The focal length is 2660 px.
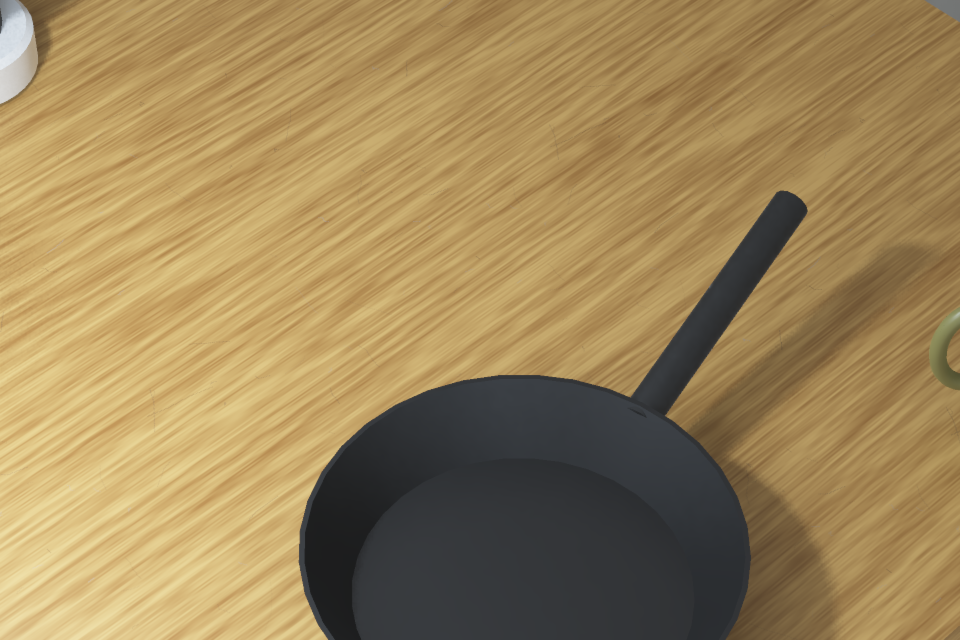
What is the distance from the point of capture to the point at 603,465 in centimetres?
149.3

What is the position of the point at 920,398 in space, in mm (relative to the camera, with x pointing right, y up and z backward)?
(256, -46, -1541)

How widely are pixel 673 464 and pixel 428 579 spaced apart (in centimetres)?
15.0

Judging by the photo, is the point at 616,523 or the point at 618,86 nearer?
the point at 616,523

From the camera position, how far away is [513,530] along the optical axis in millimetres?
1468

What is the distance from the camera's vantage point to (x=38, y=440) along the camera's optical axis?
1.513 m

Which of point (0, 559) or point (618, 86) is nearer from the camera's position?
point (0, 559)

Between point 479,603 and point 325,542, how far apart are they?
0.293 ft

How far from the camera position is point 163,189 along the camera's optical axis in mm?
1651

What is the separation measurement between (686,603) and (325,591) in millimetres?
196

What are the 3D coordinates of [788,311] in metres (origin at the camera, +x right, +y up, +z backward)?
(0.184, 0.005, -1.587)

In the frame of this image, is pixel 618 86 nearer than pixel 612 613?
No

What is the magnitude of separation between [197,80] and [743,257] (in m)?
0.404

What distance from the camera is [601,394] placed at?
1.484m

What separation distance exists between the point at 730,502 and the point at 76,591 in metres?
0.358

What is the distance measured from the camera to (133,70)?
1.724 m

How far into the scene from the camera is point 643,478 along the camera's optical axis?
148.2 centimetres

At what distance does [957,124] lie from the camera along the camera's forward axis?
1.698 meters

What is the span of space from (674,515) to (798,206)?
20.6 centimetres

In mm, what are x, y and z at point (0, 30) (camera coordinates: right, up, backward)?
(-306, 185, -1693)

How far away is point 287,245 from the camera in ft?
5.312
